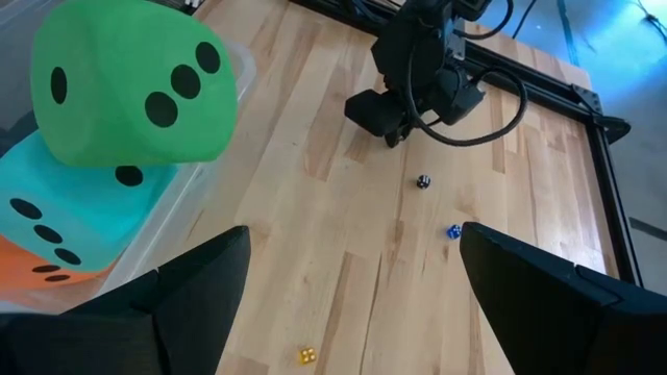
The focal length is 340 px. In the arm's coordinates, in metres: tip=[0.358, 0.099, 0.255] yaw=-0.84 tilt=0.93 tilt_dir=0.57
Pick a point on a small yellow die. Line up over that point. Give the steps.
Small yellow die: at (307, 355)
Going straight down, the gripper lands at: (285, 345)
Error right in the image ≈ 0.022 m
Error up in the image ≈ -0.008 m
Image right, in the arm's axes = (cos(yaw), sin(yaw)) = (cos(-0.84), sin(-0.84)) = (0.667, -0.745)
Image up, in the arm's axes = (-sin(yaw), cos(yaw)) = (0.745, 0.667)
Move = error right * image right + error up * image up = 0.022 * (0.667, -0.745) + (-0.008) * (0.745, 0.667) = (0.009, -0.022) m
Target = tip + move = (0.358, 0.099) + (0.009, -0.022) = (0.367, 0.077) m
Distance to move = sqrt(0.009^2 + (-0.022)^2) = 0.024 m
Lined up before moving (within 0.02 m)? 0.024 >= 0.02, so no
